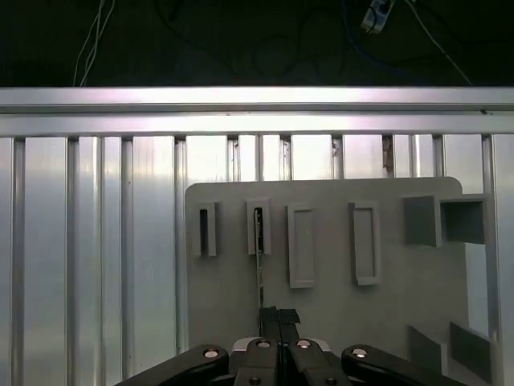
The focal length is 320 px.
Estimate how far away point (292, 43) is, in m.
1.08
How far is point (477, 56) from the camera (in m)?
1.11
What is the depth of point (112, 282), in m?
0.23
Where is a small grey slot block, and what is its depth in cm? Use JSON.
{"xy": [365, 217], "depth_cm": 22.6}
